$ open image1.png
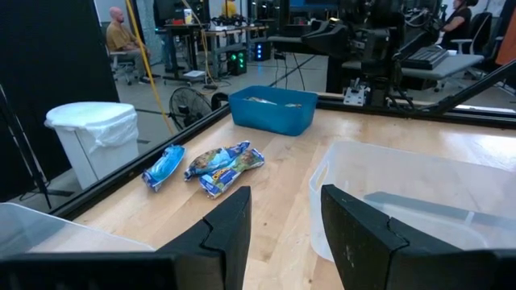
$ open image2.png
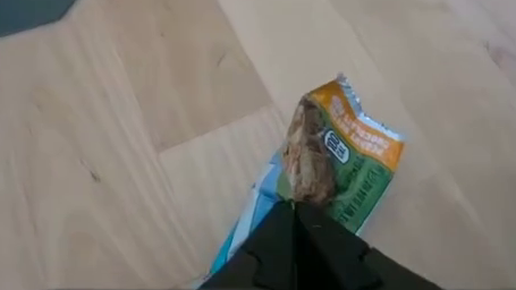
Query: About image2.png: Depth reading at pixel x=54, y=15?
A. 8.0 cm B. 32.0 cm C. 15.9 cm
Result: C.
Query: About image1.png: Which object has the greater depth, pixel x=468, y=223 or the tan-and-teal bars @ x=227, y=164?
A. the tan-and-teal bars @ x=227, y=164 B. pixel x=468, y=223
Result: A.
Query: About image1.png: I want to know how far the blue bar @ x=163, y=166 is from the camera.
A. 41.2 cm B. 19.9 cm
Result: A.
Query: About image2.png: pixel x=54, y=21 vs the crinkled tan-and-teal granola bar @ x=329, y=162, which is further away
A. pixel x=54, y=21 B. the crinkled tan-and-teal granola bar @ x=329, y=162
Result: A.
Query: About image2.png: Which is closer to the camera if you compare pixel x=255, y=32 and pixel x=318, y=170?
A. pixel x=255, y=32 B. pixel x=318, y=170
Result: B.
